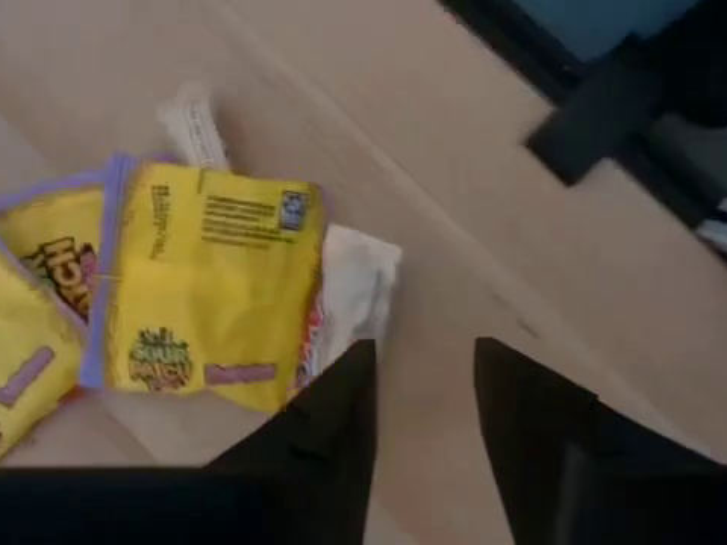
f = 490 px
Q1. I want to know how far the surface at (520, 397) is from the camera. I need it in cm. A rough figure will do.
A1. approx. 8 cm

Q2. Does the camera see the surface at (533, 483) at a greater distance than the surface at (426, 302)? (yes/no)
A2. no

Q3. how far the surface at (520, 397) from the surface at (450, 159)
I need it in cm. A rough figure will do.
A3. approx. 12 cm

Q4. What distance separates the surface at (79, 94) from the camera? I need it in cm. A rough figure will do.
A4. approx. 19 cm

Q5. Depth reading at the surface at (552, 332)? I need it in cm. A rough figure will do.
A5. approx. 18 cm

